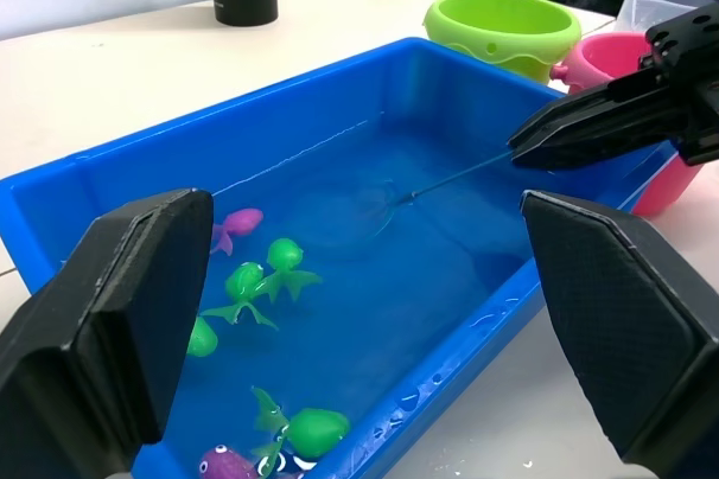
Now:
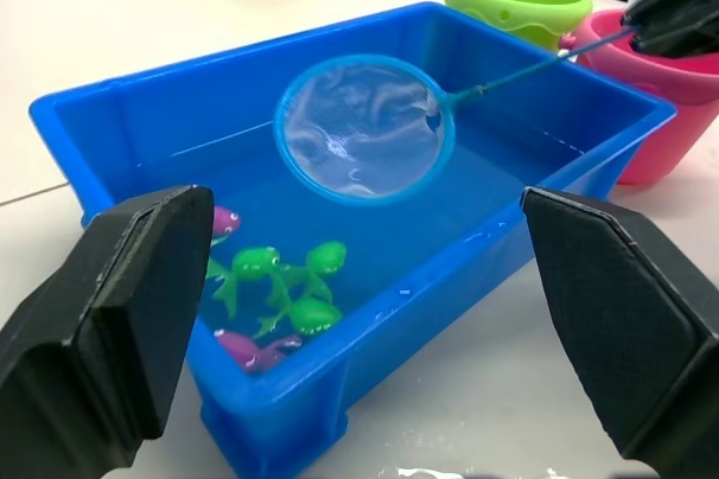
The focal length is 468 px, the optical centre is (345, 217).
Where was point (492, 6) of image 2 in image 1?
[478, 39]
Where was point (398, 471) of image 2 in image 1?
out of view
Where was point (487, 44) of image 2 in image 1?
[475, 79]
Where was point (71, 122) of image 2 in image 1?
[34, 203]
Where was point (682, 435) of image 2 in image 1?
on the gripper
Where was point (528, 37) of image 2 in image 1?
[517, 69]
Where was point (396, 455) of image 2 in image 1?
out of view
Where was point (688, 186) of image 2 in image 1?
[698, 214]
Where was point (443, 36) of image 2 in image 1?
[428, 74]
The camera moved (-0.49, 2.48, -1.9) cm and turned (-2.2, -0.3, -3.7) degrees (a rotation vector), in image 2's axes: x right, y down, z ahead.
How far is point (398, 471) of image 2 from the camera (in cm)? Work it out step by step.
Match in image 1: out of view, so can't triangulate
Estimated depth ≈ 18.3 cm
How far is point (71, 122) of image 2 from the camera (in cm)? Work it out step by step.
Match in image 1: (34, 203)
Lens distortion: small
Corrected for the turn = (34, 203) rotated by (2.2, 0.3, 3.7) degrees = (39, 165)
Parallax in y = 165 - 122 = 43 px
Pixels from centre = 165 - 217 = -52 px
Depth = (focal length * move down - pixels from centre * move ahead) / parallax = (468 * 2.48 - (-52) * (-1.9)) / 43 = (1160.64 - 98.8) / 43 = 1061.84 / 43 = 24.7 cm
